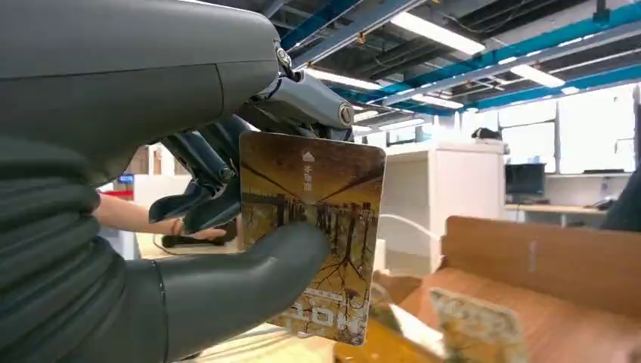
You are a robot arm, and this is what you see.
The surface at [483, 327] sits 0.17 m from the camera.
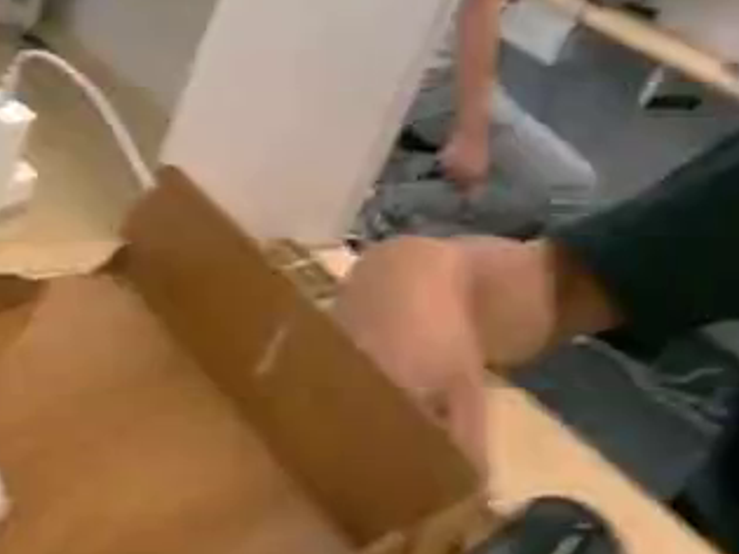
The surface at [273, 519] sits 0.38 m from the camera.
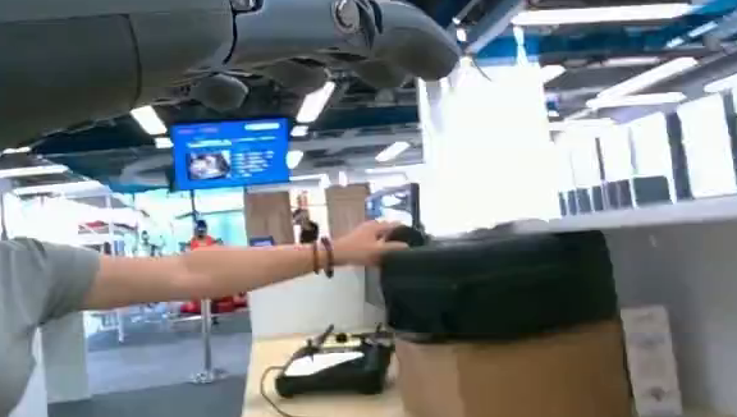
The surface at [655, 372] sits 0.69 m from the camera.
